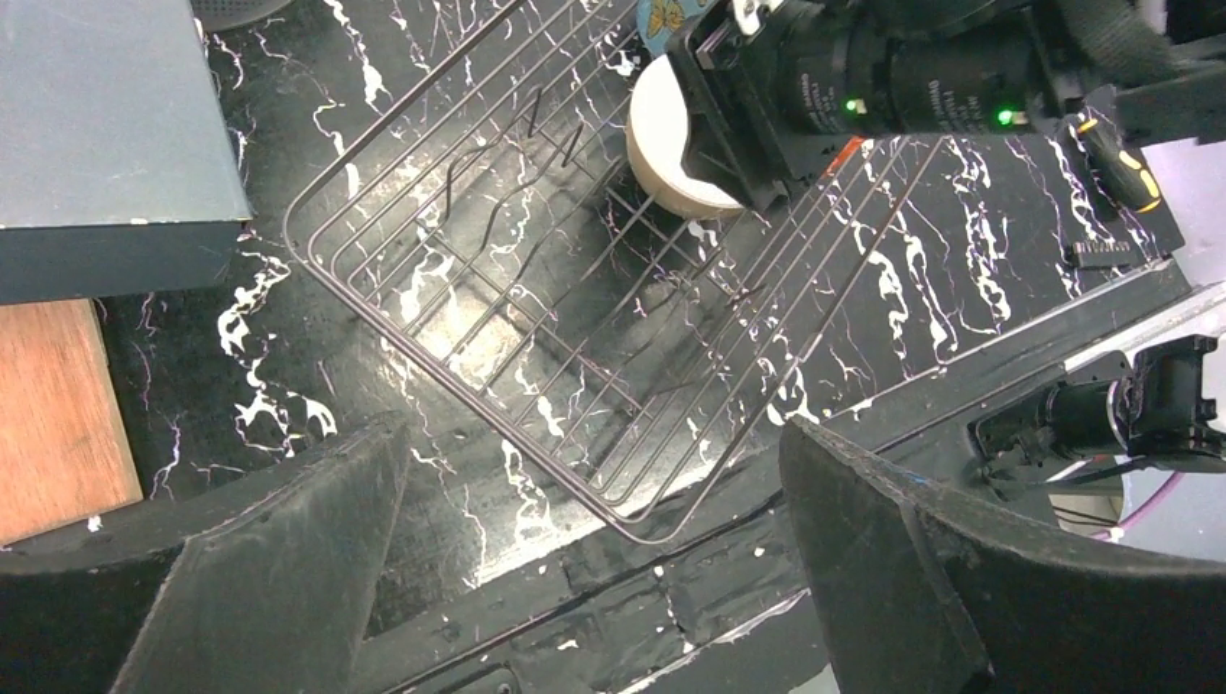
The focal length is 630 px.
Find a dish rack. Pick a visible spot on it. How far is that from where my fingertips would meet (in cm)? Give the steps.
Where the fingertips would meet: pixel (591, 427), depth ≈ 14.9 cm
Dish rack: pixel (610, 321), depth ≈ 44.9 cm
Ahead = object depth − fingertip depth = 44.9 − 14.9 = 30.0 cm
Right of the fingertips ≈ 0.9 cm
Down from the fingertips ≈ -4.0 cm
Total distance = √(ahead² + right² + down²) = √(30.0² + 0.9² + (-4.0)²) = 30.3 cm
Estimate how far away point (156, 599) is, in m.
0.07
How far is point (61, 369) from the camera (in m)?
0.34
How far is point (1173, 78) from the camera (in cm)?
17.1
